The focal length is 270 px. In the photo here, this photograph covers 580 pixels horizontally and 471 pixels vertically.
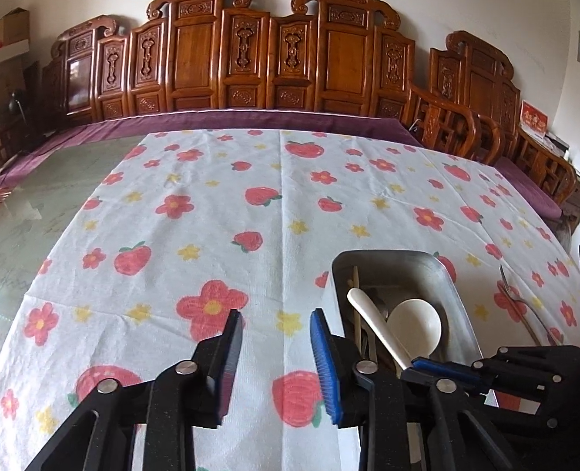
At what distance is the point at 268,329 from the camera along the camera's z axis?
0.761 ft

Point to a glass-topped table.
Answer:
(38, 198)

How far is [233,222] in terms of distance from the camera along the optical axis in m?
0.339

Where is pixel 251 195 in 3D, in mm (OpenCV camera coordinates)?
(-56, -59, 387)

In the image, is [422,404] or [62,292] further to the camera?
[62,292]

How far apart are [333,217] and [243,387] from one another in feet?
0.814

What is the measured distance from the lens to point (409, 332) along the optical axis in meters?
0.215

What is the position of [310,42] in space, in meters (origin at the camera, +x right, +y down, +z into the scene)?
(0.104, -0.887, 0.991)

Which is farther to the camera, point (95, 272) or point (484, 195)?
point (484, 195)

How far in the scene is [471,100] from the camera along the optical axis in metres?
1.081

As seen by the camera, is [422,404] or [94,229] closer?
[422,404]

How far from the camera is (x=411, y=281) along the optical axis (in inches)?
10.51

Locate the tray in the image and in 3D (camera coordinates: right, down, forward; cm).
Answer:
(458, 302), at (15.6, 5.9, 20.4)

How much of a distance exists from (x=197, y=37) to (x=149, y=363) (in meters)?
1.326

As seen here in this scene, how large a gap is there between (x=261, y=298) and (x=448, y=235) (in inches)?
11.70

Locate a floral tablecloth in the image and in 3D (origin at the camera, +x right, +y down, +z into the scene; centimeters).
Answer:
(199, 224), at (-11.6, -1.5, 33.2)

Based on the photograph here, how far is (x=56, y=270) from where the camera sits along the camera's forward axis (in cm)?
24.8

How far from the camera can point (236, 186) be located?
40.3 cm

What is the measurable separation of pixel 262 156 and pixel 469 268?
39.8 centimetres

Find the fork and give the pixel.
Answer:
(512, 297)

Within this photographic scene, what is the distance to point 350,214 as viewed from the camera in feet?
1.221
